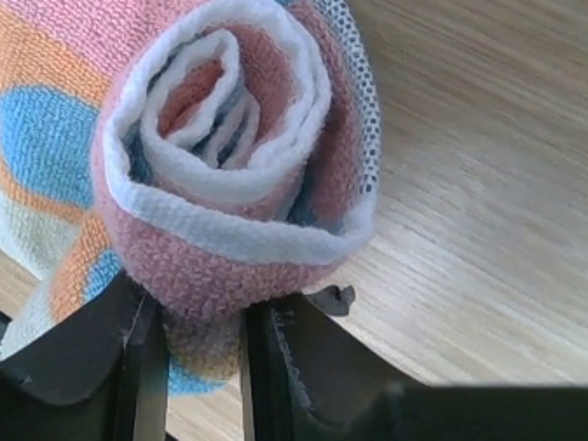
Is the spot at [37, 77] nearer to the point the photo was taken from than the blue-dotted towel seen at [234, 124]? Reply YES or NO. NO
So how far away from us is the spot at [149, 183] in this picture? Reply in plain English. The camera sees the spot at [149, 183] at a depth of 11.3 cm.
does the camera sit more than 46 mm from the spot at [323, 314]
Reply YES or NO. YES
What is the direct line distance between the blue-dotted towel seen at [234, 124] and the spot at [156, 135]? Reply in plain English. The direct distance between the blue-dotted towel seen at [234, 124] and the spot at [156, 135] works out to 1.7 cm.
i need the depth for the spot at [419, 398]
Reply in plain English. Measured from the camera, the spot at [419, 398] is 3.5 cm away.
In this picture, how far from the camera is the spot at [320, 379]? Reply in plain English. The spot at [320, 379] appears at a camera distance of 7.8 cm.
